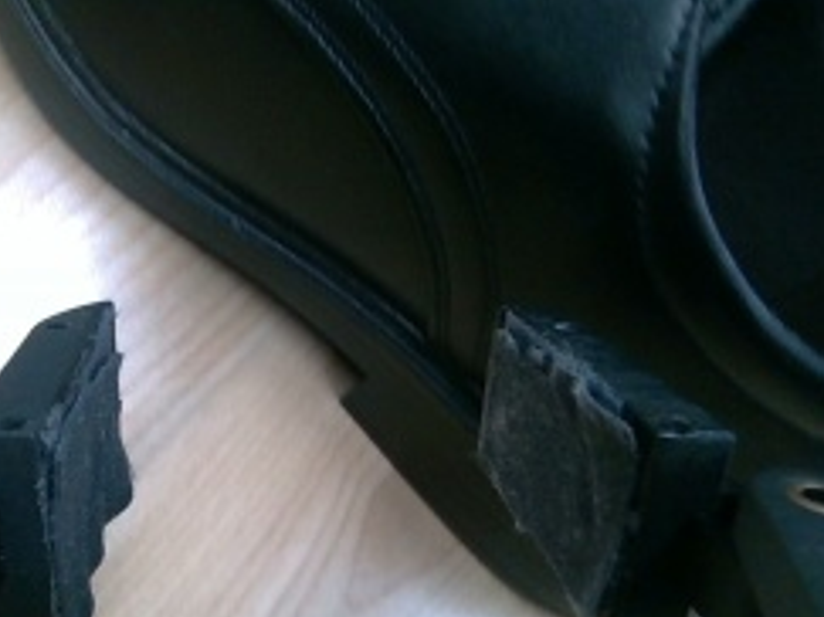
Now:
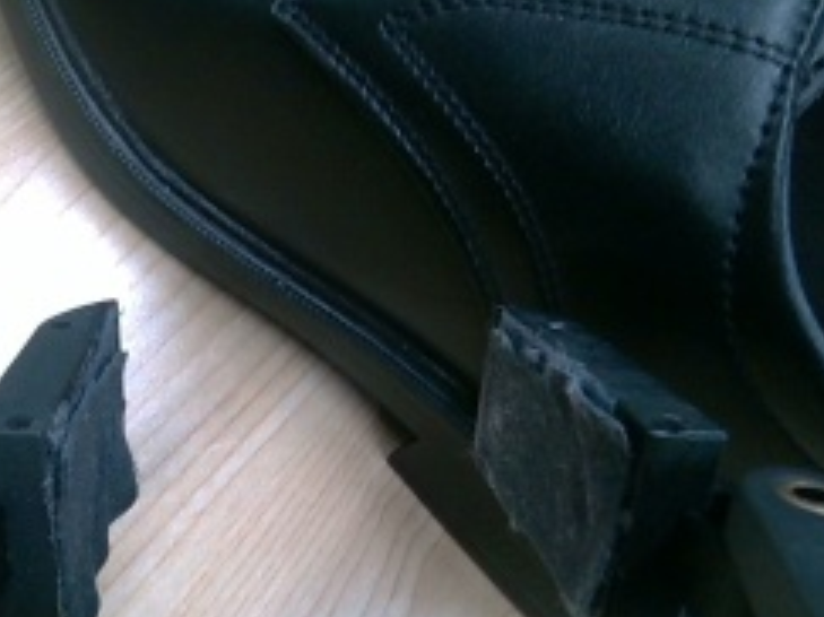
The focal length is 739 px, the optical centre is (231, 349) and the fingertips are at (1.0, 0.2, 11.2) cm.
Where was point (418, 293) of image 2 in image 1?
[366, 227]
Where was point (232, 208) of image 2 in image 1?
[188, 150]
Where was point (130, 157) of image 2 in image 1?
[90, 101]
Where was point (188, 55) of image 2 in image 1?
out of view
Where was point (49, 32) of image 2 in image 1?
out of view
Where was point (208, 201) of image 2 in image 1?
[166, 144]
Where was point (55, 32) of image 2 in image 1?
out of view
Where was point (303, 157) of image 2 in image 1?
[256, 96]
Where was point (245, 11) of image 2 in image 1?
out of view
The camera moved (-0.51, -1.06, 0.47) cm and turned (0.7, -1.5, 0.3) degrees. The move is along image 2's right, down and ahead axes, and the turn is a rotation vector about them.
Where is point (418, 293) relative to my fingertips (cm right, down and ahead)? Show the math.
Match in image 1: (366, 227)
Lens distortion: small
Corrected for the turn = (366, 227) rotated by (-0.7, 1.5, -0.3) degrees = (385, 235)
Parallax in y = 235 - 293 = -58 px
Pixels from centre = 235 - 349 = -114 px
Depth = (focal length * move down - pixels from centre * move ahead) / parallax = (739 * (-1.06) - (-114) * 0.47) / (-58) = (-783.34 - (-53.58)) / (-58) = -729.76 / (-58) = 12.6 cm
Right of the camera = (x - centre x) * depth / focal length = (418 - 231) * 12.6 / 739 = 3.2 cm
Down from the camera = (y - centre y) * depth / focal length = (293 - 349) * 12.6 / 739 = -1.0 cm
From the fingertips = (right, down, depth) - fingertips = (3.2, -1.0, 12.6) - (1.0, 0.2, 11.2) = (2.2, -1.2, 1.4) cm
Between the fingers? no
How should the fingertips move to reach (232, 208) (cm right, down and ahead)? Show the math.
Match in image 1: (188, 150)
Lens distortion: small
Corrected for the turn = (188, 150) rotated by (-0.7, 1.5, -0.3) degrees = (206, 160)
Parallax in y = 160 - 208 = -48 px
Pixels from centre = 160 - 349 = -189 px
Depth = (focal length * move down - pixels from centre * move ahead) / parallax = (739 * (-1.06) - (-189) * 0.47) / (-48) = (-783.34 - (-88.83)) / (-48) = -694.51 / (-48) = 14.5 cm
Right of the camera = (x - centre x) * depth / focal length = (232 - 231) * 14.5 / 739 = 0.0 cm
Down from the camera = (y - centre y) * depth / focal length = (208 - 349) * 14.5 / 739 = -2.8 cm
From the fingertips = (right, down, depth) - fingertips = (0.0, -2.8, 14.5) - (1.0, 0.2, 11.2) = (-1.0, -3.0, 3.3) cm
Between the fingers? no
